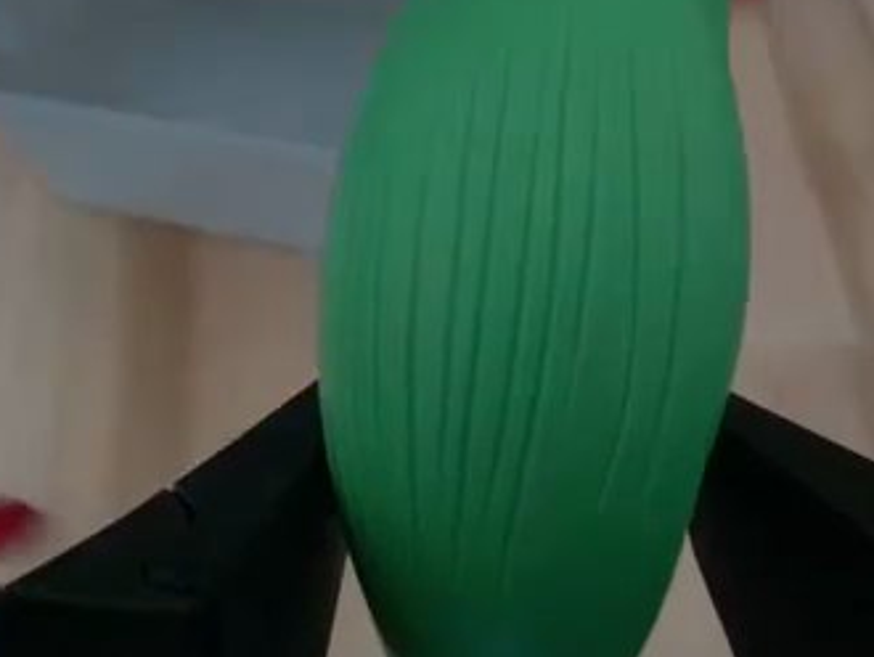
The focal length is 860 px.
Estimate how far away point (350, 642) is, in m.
0.28
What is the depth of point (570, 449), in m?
0.07
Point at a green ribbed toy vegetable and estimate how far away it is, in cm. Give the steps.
Location: (538, 255)
Edge pixels: (323, 288), (742, 302)
Span in the image = √((742 - 323)² + (302 - 288)²) = 419 px
Physical span ≈ 3.8 cm
Distance = focal length × physical span / span in the image = 860 × 3.8 / 419 = 7.8 cm
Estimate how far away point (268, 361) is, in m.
0.33
